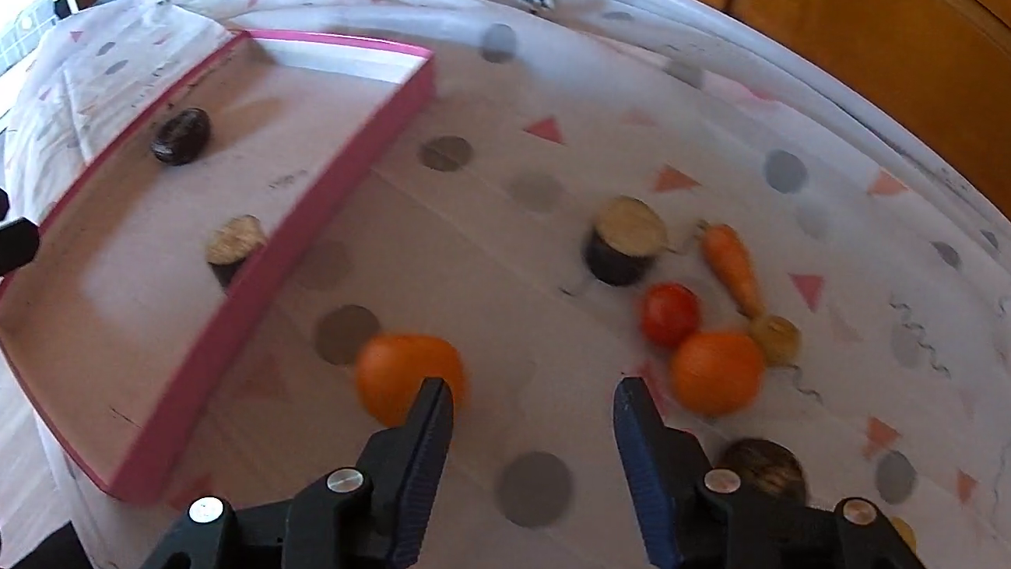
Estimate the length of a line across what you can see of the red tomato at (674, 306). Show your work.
Physical size: about 2.9 cm
Opposite edges: (643, 334), (692, 292)
Size in pixels = sqrt((692 - 643)^2 + (334 - 292)^2) = 65 px
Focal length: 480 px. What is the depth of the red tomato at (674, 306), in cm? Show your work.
Depth = focal length * physical size / size in pixels = 480 * 2.9 / 65 = 21.4 cm
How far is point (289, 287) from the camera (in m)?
0.210
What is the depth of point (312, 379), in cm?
18.6
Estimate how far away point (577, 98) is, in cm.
31.2
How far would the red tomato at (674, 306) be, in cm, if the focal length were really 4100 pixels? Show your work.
Depth = focal length * physical size / size in pixels = 4100 * 2.9 / 65 = 182.9 cm
